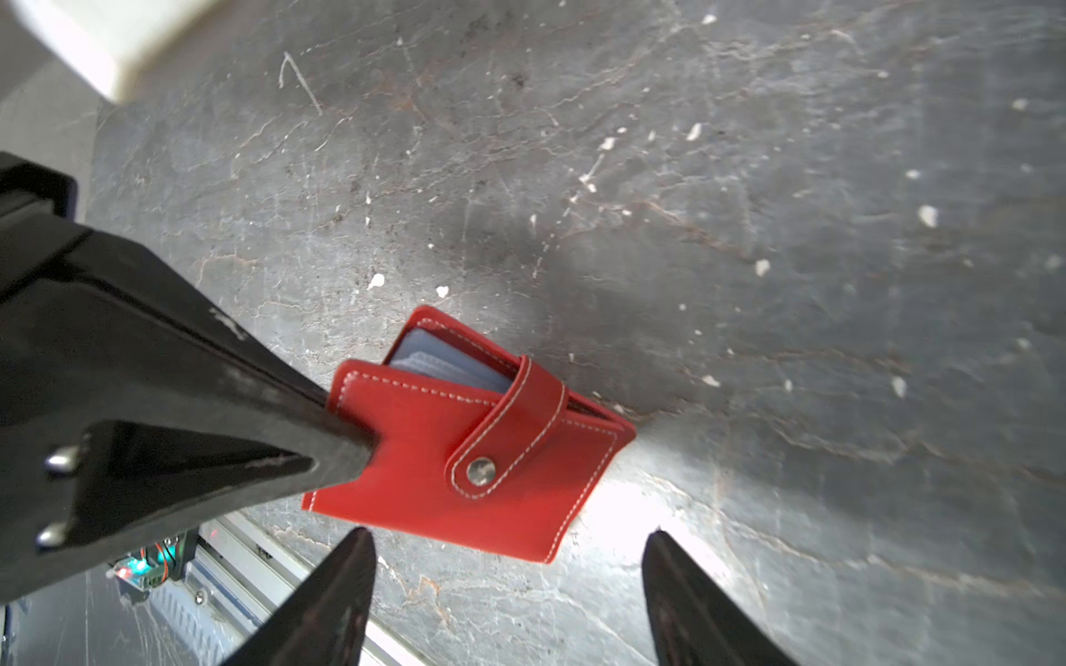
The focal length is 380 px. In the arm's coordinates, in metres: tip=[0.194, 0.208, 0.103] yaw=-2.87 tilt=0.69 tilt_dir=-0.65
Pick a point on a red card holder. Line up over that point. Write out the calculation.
Red card holder: at (549, 438)
Where the gripper would land: (569, 484)
Error right in the picture ~ -0.003 m
Error up in the picture ~ 0.019 m
Picture right, in the arm's axes = (cos(yaw), sin(yaw)) = (cos(-2.87), sin(-2.87)) = (-0.963, -0.268)
Picture up, in the arm's axes = (-sin(yaw), cos(yaw)) = (0.268, -0.963)
Move = error right * picture right + error up * picture up = -0.003 * (-0.963, -0.268) + 0.019 * (0.268, -0.963) = (0.008, -0.017) m
Target = tip + move = (0.194, 0.208) + (0.008, -0.017) = (0.202, 0.191) m
Length of the move = sqrt(0.008**2 + (-0.017)**2) = 0.019 m
Lined up already (within 0.02 m)? 0.019 < 0.02, so yes
